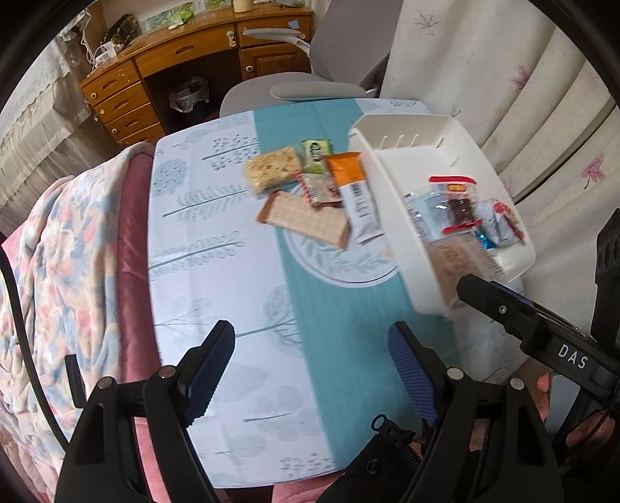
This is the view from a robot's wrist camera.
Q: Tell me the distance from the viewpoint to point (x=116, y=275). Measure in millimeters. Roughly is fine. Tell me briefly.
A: Roughly 430 mm.
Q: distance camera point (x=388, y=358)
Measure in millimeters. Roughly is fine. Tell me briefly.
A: About 296 mm.
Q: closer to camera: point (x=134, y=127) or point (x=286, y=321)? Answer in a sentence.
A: It looks like point (x=286, y=321) is nearer.
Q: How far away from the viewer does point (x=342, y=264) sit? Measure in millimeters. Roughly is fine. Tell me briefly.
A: About 332 mm.
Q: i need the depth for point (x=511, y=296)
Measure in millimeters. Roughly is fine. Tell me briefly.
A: 101 mm, roughly.
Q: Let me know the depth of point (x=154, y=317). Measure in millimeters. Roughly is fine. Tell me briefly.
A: Approximately 295 mm.
